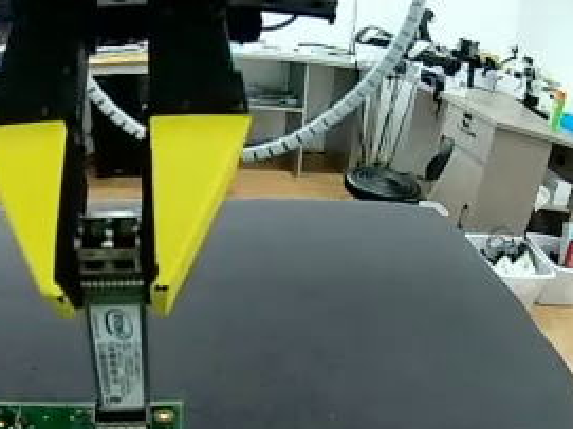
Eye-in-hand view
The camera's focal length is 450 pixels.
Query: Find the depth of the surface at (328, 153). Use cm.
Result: 304.7
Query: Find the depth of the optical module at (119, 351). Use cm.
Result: 10.9
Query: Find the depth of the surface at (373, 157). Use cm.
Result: 258.7
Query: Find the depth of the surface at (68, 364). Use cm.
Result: 30.1
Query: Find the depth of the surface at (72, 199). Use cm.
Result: 10.7
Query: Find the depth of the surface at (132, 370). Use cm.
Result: 11.2
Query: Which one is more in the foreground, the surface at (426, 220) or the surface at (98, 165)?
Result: surface at (426, 220)
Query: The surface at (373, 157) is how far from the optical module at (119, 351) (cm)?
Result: 256.9
